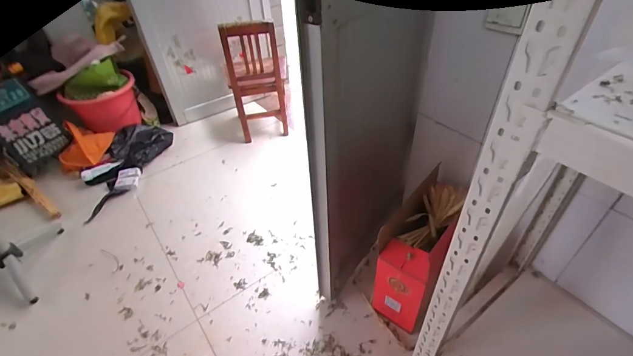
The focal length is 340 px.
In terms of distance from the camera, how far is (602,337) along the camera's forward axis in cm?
79.6

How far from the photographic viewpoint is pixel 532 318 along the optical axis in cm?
84.8

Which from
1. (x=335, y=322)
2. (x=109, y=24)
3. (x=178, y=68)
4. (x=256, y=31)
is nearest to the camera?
(x=335, y=322)

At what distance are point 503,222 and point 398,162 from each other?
21.19 inches

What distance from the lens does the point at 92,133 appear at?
1.678m

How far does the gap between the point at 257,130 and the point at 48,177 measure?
3.450 ft

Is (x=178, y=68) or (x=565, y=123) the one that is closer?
(x=565, y=123)

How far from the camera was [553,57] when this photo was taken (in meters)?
0.321

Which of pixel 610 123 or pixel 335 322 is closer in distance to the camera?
pixel 610 123

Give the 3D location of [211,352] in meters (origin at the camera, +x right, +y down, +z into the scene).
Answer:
(-0.299, 0.498, 0.967)

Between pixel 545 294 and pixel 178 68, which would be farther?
pixel 178 68

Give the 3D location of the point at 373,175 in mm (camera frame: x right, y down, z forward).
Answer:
(173, -8, 1022)

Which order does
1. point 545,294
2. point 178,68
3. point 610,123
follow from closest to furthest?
point 610,123 < point 545,294 < point 178,68

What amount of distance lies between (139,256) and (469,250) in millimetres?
1137

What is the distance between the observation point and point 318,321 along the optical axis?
103.1cm

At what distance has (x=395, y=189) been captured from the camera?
120.6 cm

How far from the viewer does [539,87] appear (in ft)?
1.119

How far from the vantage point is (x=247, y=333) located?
1010mm

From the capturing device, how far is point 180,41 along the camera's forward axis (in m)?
1.761

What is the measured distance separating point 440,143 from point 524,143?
86.7 centimetres

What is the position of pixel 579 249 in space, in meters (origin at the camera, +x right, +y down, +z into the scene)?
(0.632, 0.173, 0.814)

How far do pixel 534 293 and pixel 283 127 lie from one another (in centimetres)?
128.2

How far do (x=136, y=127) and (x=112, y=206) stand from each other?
486 millimetres
